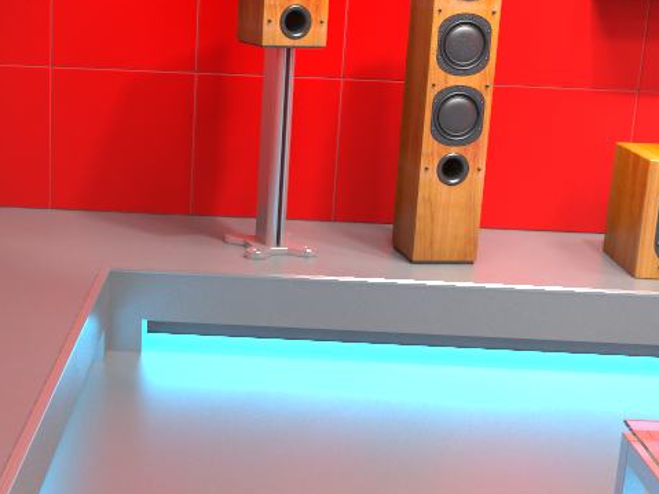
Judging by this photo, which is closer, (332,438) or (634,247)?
(332,438)

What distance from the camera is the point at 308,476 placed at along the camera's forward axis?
280 centimetres

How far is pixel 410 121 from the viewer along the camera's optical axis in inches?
150

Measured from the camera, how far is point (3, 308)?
305 cm

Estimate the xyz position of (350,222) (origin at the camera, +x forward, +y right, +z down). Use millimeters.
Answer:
(4323, 70, -87)

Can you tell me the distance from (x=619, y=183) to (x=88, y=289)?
174 cm

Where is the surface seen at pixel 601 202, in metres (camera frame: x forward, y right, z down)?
(4.36, 0.94, -0.15)

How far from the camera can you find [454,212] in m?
3.77

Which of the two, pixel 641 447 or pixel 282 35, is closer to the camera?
pixel 641 447

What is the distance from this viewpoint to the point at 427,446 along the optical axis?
119 inches

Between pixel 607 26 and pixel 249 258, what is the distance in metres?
1.48

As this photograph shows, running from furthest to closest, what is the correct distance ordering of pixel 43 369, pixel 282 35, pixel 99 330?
pixel 282 35 > pixel 99 330 > pixel 43 369

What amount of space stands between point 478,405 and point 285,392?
1.70 feet

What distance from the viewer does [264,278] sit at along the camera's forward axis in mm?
3533

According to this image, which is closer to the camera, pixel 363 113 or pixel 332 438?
pixel 332 438

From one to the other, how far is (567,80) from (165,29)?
1.37 metres

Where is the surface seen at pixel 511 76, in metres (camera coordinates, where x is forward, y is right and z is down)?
(4.24, 0.61, -0.58)

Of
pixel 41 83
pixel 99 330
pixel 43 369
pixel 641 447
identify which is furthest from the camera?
pixel 41 83

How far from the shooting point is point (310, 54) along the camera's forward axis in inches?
164

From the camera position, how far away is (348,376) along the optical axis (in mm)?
3492

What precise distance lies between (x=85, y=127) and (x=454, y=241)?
134cm

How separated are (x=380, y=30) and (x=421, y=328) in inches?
44.4

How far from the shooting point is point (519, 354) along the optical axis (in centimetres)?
380
